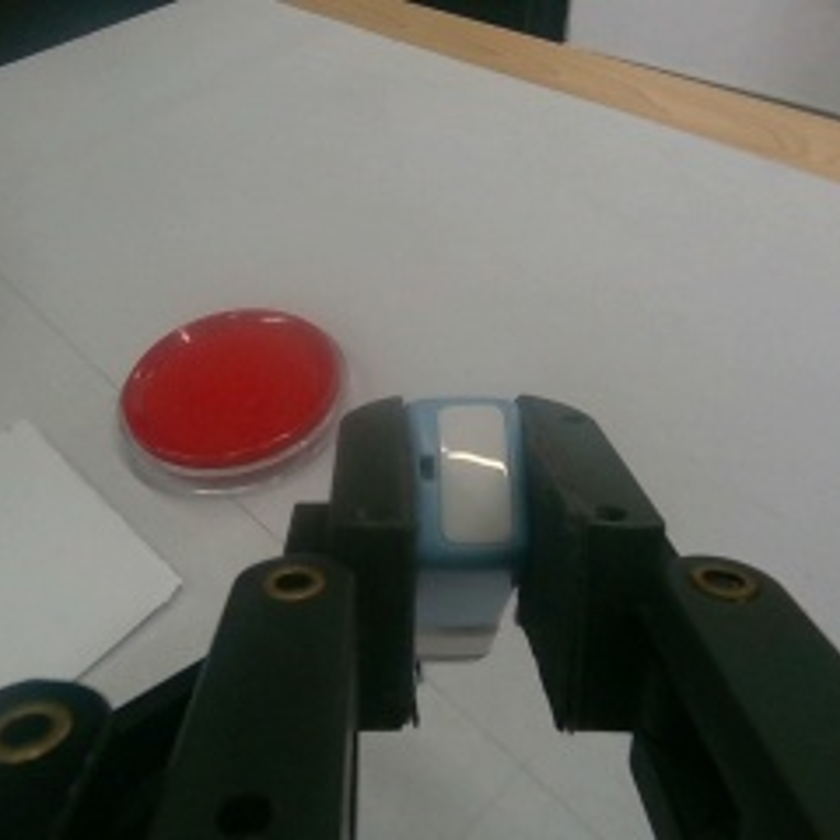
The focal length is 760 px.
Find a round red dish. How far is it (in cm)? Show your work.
Position in the image: (232, 386)
Endpoints: (122, 415), (342, 371)
Size in the image = √((342 − 122)² + (415 − 371)²) = 224 px
Real size ≈ 7.6 cm
Distance = focal length × real size / size in the image = 760 × 7.6 / 224 = 25.8 cm
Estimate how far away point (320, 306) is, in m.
0.31
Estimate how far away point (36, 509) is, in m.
0.25
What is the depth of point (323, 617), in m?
0.07
